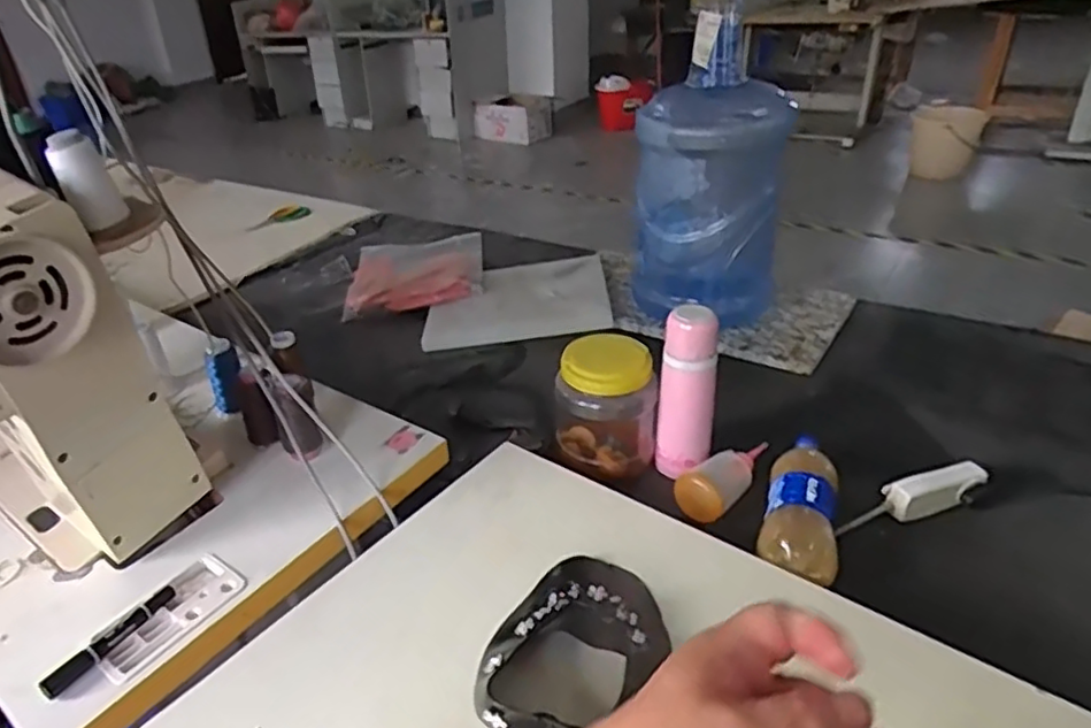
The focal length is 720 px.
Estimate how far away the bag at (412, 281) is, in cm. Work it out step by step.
Edge pixels: (348, 288), (482, 265)
True size ≈ 29.8 cm
Size in pixels = √((482 − 348)² + (288 − 265)²) = 136 px
Depth = focal length × true size ÷ size in pixels = 720 × 29.8 ÷ 136 = 157.8 cm
